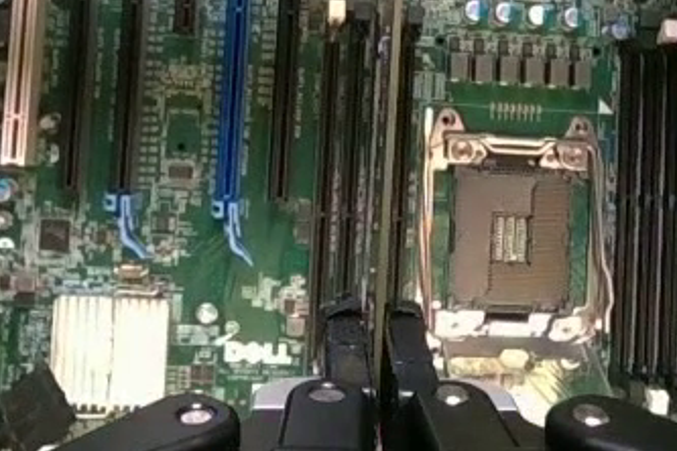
width check, the small heatsink vs 0.07 metres: is it wider
Write 1 for yes and 0 for no. 0
